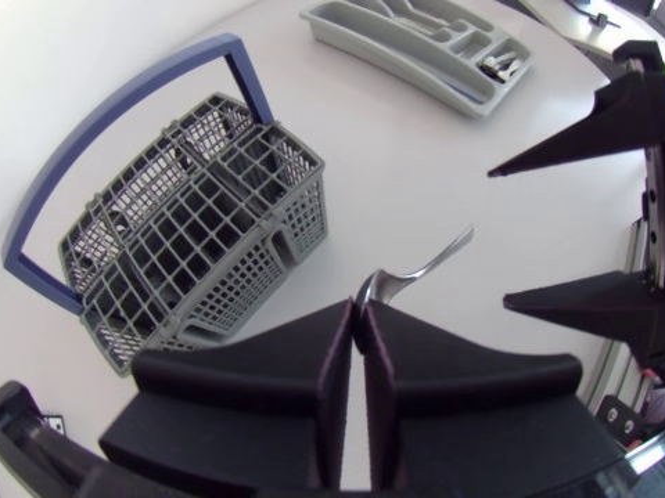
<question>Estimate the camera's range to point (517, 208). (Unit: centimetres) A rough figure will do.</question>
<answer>roughly 33 centimetres</answer>
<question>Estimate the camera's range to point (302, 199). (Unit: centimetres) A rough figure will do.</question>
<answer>roughly 24 centimetres</answer>
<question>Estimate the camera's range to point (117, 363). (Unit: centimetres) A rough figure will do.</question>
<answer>roughly 17 centimetres</answer>
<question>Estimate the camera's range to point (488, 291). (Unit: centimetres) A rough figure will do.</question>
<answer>roughly 30 centimetres</answer>
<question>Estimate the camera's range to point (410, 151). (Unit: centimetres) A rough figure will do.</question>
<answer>roughly 37 centimetres</answer>
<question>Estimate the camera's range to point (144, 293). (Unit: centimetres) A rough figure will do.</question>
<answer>roughly 19 centimetres</answer>
